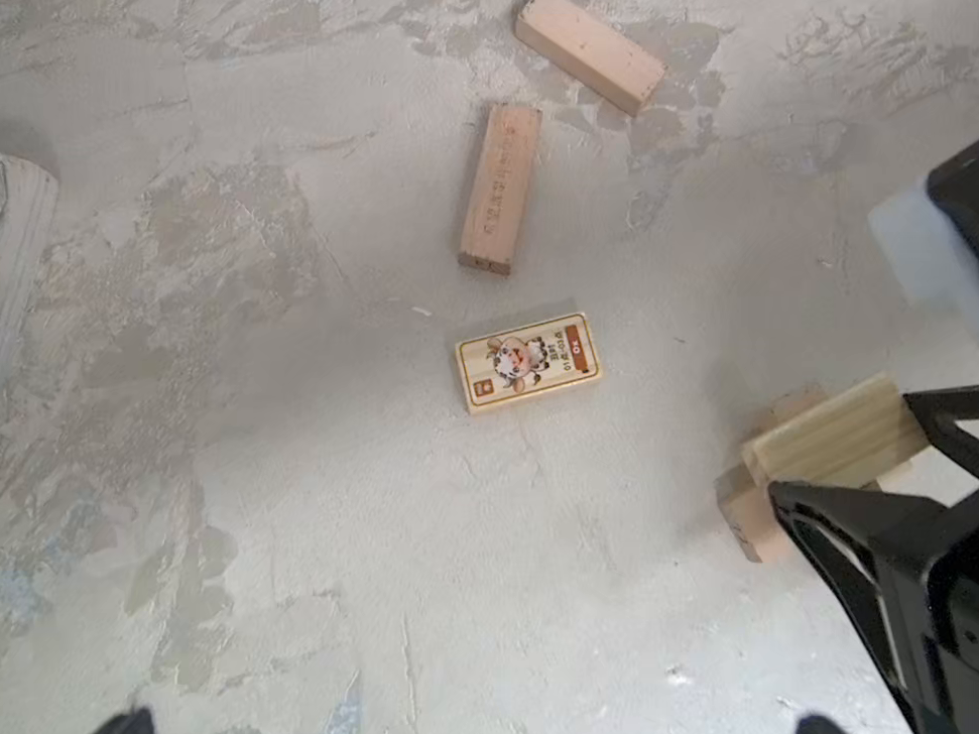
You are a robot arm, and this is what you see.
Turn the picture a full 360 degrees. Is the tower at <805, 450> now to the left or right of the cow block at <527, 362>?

right

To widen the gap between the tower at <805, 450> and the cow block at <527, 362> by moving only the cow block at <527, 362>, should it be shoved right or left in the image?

left

